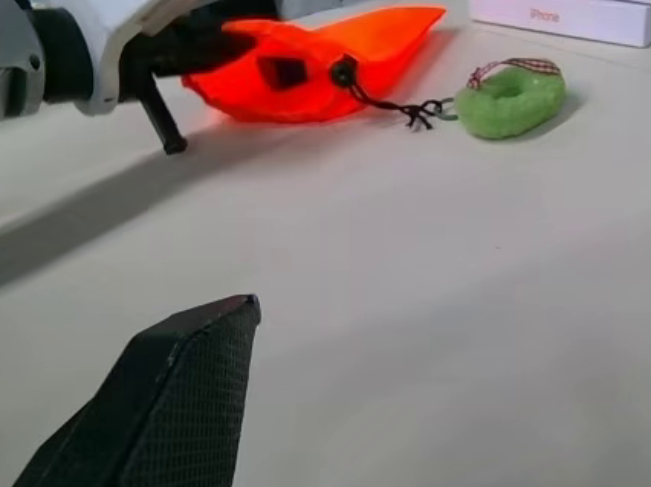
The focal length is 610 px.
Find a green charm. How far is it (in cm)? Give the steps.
Location: (500, 106)
Edge pixels: (461, 121), (558, 73)
Span in the image = sqrt((558 - 461)^2 + (121 - 73)^2) = 108 px
Physical span ≈ 6.3 cm
Depth = focal length * physical span / span in the image = 610 * 6.3 / 108 = 35.6 cm
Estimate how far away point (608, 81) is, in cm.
37.7
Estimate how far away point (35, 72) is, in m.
0.290
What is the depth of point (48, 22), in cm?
30.1
